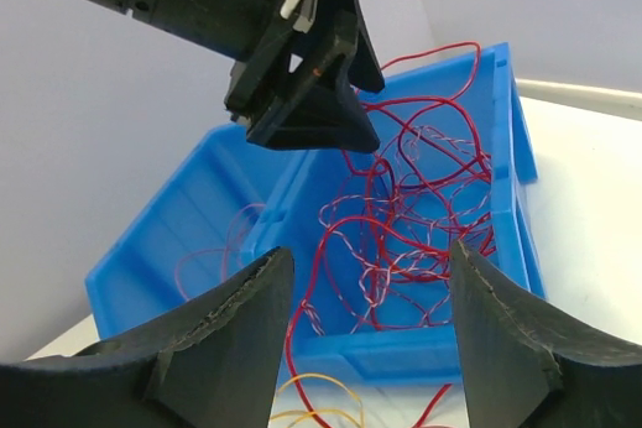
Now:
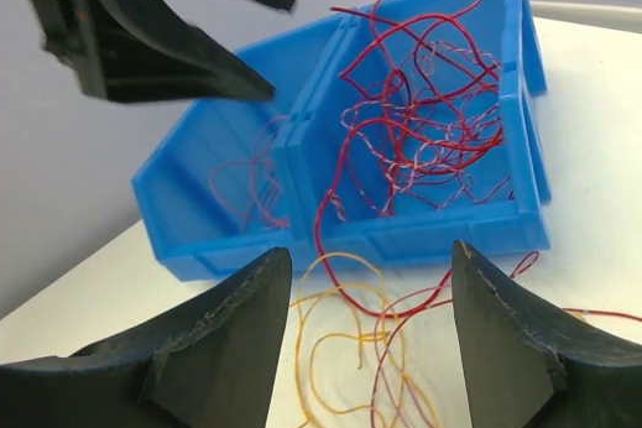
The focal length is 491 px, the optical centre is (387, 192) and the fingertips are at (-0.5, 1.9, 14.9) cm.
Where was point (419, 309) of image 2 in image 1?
out of view
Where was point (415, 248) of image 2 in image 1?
[398, 367]
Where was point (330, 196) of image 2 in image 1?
[304, 306]
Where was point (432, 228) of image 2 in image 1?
[417, 348]
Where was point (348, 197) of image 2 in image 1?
[324, 305]
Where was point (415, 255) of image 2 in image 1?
[399, 375]
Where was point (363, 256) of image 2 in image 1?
[339, 378]
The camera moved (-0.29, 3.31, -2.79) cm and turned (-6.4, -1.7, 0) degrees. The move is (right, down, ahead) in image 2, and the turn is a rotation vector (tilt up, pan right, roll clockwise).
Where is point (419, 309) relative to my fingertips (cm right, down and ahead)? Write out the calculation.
Match in image 1: out of view, so can't triangulate
Depth by eye ≈ 32.4 cm
Right of the camera = (x − centre x) × depth ÷ focal length = (419 − 387) × 32.4 ÷ 491 = 2.1 cm
Down from the camera = (y − centre y) × depth ÷ focal length = (309 − 192) × 32.4 ÷ 491 = 7.7 cm
Offset = (right, down, depth) − fingertips = (2.1, 7.7, 32.4) − (-0.5, 1.9, 14.9) = (2.6, 5.8, 17.5) cm
Between the fingers? no
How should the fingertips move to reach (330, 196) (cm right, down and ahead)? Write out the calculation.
Match in image 1: (304, 306)
Lens distortion: small
Without the rotation = (304, 306) rotated by (6.4, 1.7, 0) degrees = (320, 249)
Disparity in y = 249 − 196 = 53 px
Pixels from centre = 249 − 192 = 57 px
Depth = (focal length × move down − pixels from centre × move ahead) ÷ disparity = (491 × 3.31 − 57 × (-2.79)) ÷ 53 = (1625.21 − (-159.03)) ÷ 53 = 1784.24 ÷ 53 = 33.7 cm
Right of the camera = (x − centre x) × depth ÷ focal length = (330 − 387) × 33.7 ÷ 491 = -3.9 cm
Down from the camera = (y − centre y) × depth ÷ focal length = (196 − 192) × 33.7 ÷ 491 = 0.3 cm
Offset = (right, down, depth) − fingertips = (-3.9, 0.3, 33.7) − (-0.5, 1.9, 14.9) = (-3.4, -1.6, 18.8) cm
Between the fingers? no
